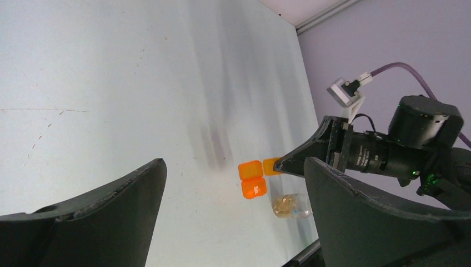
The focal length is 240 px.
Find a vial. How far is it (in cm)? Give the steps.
Location: (291, 205)
Edge pixels: (292, 194), (292, 217)
Size in the image = 217 - 194 = 23 px
Physical size: about 4.9 cm
Depth = focal length * physical size / size in the image = 240 * 4.9 / 23 = 51.1 cm
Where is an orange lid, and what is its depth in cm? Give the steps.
Location: (254, 186)
Edge pixels: (242, 191), (266, 185)
Size in the image = sqrt((266 - 242)^2 + (191 - 185)^2) = 25 px
Physical size: about 4.1 cm
Depth = focal length * physical size / size in the image = 240 * 4.1 / 25 = 39.4 cm
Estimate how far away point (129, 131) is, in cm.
32.5
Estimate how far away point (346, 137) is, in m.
0.335
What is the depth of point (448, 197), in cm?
30.2
